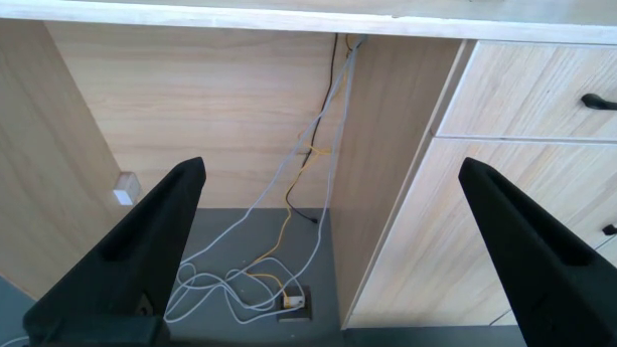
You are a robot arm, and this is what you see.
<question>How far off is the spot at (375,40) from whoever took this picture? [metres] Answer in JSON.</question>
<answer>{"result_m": 0.724}</answer>
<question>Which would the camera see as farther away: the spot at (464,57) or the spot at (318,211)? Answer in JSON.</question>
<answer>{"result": "spot at (318,211)"}</answer>
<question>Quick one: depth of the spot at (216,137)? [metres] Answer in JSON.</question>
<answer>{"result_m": 1.117}</answer>
